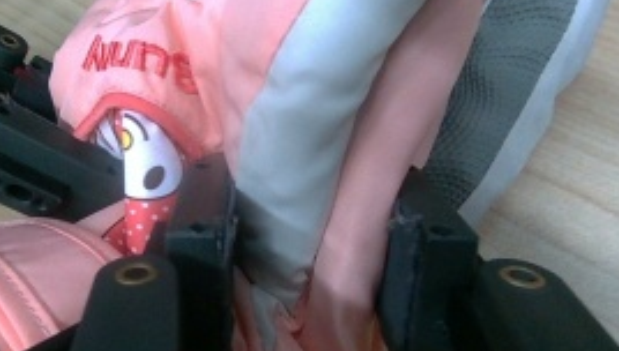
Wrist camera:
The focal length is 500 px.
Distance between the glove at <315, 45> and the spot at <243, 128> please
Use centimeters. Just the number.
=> 1.9
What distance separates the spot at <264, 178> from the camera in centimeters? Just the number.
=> 7.9
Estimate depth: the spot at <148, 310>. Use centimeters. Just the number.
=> 5.9
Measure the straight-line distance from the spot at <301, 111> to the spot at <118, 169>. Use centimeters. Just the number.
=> 4.5
